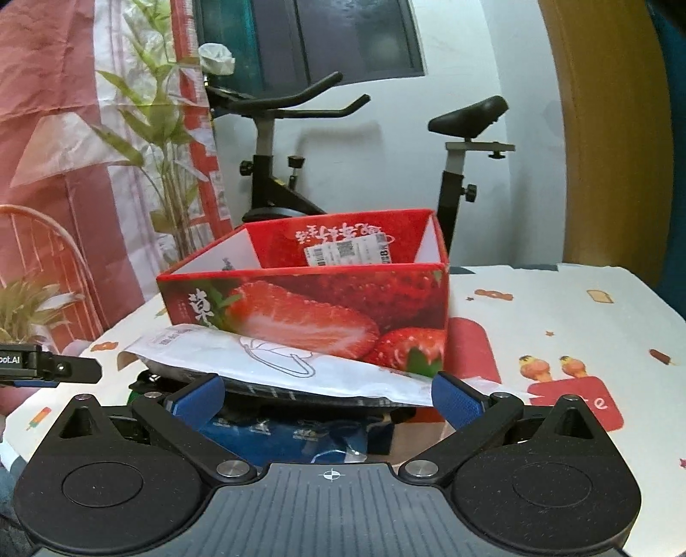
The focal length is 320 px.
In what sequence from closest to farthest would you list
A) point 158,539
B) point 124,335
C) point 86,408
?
point 158,539, point 86,408, point 124,335

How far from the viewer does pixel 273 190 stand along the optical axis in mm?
1005

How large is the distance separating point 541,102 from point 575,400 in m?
0.844

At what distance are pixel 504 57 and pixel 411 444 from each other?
1155 millimetres

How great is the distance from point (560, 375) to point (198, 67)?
3.625 feet

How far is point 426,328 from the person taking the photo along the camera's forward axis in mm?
278

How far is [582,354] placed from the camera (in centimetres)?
29.0

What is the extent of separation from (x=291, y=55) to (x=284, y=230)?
46.47 inches

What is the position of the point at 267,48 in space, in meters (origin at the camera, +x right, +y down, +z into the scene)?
(-0.287, -1.192, 1.150)

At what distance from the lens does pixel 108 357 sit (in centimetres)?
44.4

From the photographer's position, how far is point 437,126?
786mm

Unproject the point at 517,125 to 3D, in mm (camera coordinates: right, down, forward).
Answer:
(615, -569, 795)

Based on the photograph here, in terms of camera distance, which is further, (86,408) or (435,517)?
(86,408)

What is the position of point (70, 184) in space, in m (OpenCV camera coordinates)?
(-0.484, -0.220, 0.428)

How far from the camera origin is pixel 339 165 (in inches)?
46.46

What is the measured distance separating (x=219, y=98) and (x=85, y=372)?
0.939 m

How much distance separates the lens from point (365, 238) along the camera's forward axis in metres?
0.490

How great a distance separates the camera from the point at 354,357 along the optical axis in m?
0.311

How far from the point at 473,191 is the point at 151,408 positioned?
95.4 centimetres

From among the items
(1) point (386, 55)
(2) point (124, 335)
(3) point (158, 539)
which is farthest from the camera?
(1) point (386, 55)

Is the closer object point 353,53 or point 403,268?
point 403,268

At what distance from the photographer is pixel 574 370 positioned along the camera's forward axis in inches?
10.72

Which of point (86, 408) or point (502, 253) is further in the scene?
point (502, 253)
